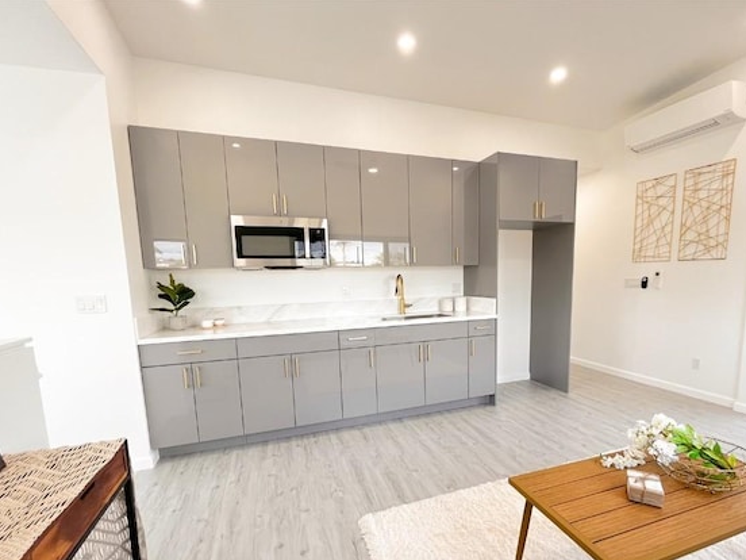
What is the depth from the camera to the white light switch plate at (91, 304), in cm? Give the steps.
Opposite edges: (75, 304), (107, 303)
Real span across the view: about 21.3 cm
Span in the image = sqrt((107 - 75)^2 + (304 - 303)^2) = 32 px
Focal length: about 360 px
Depth = focal length * real span / span in the image = 360 * 21.3 / 32 = 239.6 cm
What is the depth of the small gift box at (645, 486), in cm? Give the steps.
Opposite edges: (627, 470), (662, 507)
Real span across the view: about 18.5 cm
Span in the image = sqrt((662 - 627)^2 + (507 - 470)^2) = 51 px
Depth = focal length * real span / span in the image = 360 * 18.5 / 51 = 130.6 cm
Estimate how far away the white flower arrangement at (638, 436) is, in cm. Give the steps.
Opposite edges: (599, 455), (675, 447)
Real span across the view: about 33.4 cm
Span in the image = sqrt((675 - 599)^2 + (455 - 447)^2) = 76 px
Depth = focal length * real span / span in the image = 360 * 33.4 / 76 = 158.2 cm
